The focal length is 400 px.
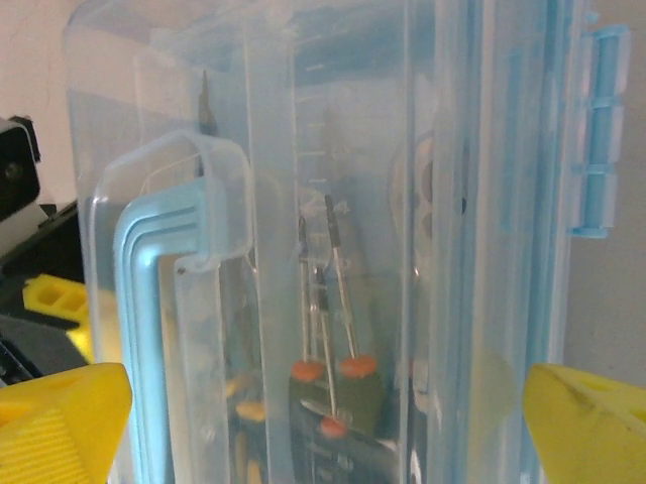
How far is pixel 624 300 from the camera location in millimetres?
148

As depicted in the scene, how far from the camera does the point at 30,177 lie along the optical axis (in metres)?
0.194

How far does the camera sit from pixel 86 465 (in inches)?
3.11

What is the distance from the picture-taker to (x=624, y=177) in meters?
0.143

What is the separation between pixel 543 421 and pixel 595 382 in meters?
0.014

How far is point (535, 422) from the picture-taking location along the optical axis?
0.293ft

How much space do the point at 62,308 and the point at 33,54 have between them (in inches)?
17.38

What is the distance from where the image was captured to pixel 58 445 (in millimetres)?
71

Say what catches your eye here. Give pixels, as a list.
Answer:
- case [333,202]

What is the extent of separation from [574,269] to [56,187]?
52.0cm

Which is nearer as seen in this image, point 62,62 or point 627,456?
point 627,456

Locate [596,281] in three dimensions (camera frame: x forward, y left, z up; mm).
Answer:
(152, -107, -15)

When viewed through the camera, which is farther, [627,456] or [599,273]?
[599,273]

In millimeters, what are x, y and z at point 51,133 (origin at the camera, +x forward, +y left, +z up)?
(451, 309, 125)

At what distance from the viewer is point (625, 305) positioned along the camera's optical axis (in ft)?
0.484

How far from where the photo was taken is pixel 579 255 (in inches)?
6.08

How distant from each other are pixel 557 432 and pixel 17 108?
0.647 meters
